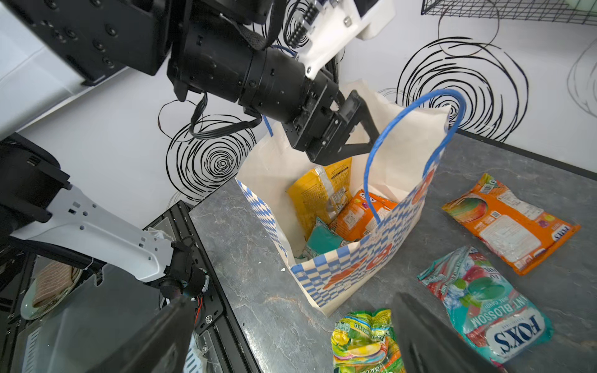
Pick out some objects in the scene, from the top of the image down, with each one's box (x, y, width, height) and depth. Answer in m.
yellow snack bag: [287, 158, 65, 83], 0.416 m
orange candy bag: [442, 173, 139, 102], 0.368 m
orange candy bag: [329, 189, 69, 53], 0.470 m
teal candy bag: [305, 217, 44, 41], 0.430 m
teal candy bag: [418, 246, 135, 119], 0.301 m
brown cloth: [33, 260, 40, 47], 0.637 m
yellow green candy bag: [331, 309, 74, 64], 0.334 m

